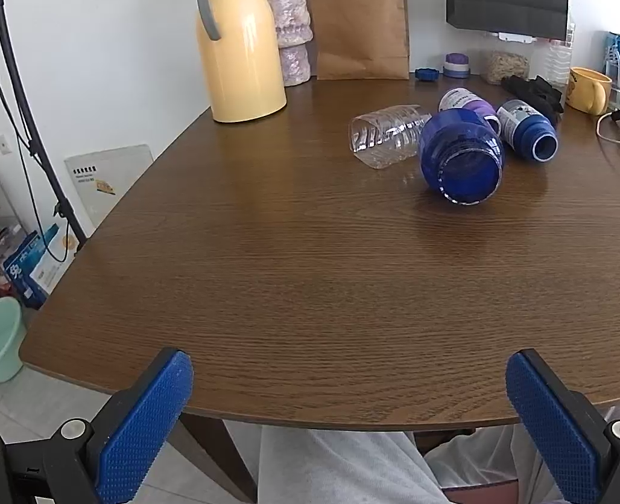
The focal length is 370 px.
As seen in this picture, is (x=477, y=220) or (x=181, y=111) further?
(x=181, y=111)

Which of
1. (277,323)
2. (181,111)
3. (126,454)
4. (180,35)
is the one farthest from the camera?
(181,111)

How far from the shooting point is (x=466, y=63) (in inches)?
27.15

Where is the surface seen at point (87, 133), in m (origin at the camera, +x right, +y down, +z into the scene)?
(-0.743, -0.378, 1.024)

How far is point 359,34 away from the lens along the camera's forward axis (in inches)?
26.70

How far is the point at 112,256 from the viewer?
1.209 ft

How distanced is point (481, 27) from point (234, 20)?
0.47 metres

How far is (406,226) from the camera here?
0.34 m

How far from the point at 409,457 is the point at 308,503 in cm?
12.6

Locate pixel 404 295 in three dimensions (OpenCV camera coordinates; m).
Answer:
(0.073, 0.034, 0.280)

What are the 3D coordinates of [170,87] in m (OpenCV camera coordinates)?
(-0.388, -0.439, 0.888)

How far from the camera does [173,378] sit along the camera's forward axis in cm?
9.8

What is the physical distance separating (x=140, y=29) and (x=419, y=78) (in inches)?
28.78

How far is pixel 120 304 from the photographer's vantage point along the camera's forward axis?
1.024 feet

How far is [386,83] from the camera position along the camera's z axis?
2.289ft

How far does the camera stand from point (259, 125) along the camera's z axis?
1.916 ft

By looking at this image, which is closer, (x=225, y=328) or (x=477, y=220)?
(x=225, y=328)

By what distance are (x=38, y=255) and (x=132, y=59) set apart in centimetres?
92.0

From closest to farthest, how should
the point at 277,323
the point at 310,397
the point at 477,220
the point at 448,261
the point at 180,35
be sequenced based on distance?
the point at 310,397
the point at 277,323
the point at 448,261
the point at 477,220
the point at 180,35

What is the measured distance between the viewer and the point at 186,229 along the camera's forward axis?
0.39 metres

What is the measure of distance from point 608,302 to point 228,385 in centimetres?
30.6

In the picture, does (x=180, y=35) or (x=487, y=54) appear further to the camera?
(x=180, y=35)

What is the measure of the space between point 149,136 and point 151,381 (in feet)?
3.53
